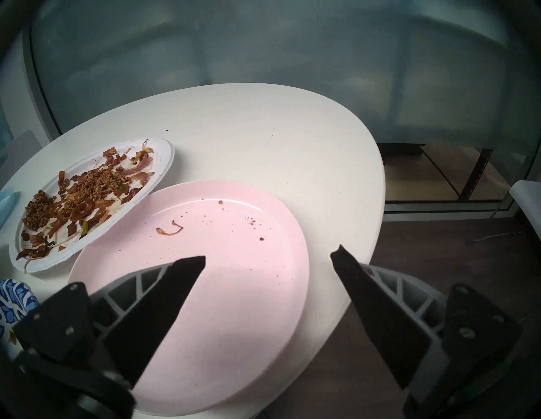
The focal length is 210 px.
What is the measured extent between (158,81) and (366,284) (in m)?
0.992

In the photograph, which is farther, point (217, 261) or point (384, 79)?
point (384, 79)

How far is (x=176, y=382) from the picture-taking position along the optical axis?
99mm

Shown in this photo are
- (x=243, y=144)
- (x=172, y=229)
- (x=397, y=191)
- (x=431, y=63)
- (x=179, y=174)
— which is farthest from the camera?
(x=397, y=191)

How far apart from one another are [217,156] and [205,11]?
0.674 meters

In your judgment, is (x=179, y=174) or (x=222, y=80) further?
(x=222, y=80)

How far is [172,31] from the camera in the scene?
0.630 metres

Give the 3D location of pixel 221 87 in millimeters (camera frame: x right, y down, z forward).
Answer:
(-145, -365, 612)

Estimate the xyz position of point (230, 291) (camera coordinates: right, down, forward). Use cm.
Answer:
(-2.5, 6.0, 13.9)

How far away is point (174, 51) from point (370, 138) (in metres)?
0.796

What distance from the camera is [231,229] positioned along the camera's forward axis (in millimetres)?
182

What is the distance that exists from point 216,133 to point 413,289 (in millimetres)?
348

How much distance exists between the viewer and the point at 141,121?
0.466 metres

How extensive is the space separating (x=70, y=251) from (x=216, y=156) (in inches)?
7.91

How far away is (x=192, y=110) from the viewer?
46.6cm

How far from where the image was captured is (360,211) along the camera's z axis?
7.10 inches

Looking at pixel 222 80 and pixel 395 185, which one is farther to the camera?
pixel 395 185

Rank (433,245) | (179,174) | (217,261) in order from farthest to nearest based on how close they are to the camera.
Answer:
(433,245)
(179,174)
(217,261)

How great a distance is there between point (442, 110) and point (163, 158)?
1.021m

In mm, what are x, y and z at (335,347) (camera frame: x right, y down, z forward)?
(257, 541, 714)

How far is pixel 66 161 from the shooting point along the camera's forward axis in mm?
364

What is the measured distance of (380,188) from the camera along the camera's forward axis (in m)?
0.200

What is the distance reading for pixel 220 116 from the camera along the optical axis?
1.337ft
